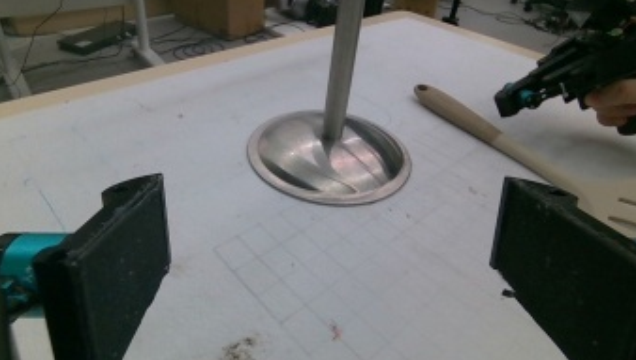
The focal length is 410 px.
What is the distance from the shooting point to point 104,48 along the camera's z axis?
199.2 centimetres

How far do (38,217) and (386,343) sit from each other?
25.2 centimetres

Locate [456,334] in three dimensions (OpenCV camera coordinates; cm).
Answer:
(8.1, 9.1, 24.6)

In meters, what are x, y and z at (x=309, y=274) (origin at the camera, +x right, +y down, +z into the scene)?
(-0.006, 0.062, 0.268)

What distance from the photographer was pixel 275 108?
0.438 metres

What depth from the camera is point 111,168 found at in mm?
329

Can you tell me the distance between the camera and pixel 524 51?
2.181 ft

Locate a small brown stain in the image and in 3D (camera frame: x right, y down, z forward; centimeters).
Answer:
(239, 353), at (-4.3, 9.4, 22.0)

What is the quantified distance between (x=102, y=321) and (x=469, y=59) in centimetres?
63.9

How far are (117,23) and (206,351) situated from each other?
238.0 cm

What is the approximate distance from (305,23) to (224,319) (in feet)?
8.048

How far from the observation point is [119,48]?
2.029 meters

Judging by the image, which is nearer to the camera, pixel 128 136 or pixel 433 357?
pixel 433 357

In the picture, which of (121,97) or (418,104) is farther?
(418,104)

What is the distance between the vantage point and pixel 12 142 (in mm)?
343

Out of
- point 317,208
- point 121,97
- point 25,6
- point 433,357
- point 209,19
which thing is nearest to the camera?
point 433,357

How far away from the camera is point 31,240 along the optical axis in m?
0.073

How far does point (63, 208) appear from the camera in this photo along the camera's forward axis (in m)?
0.289
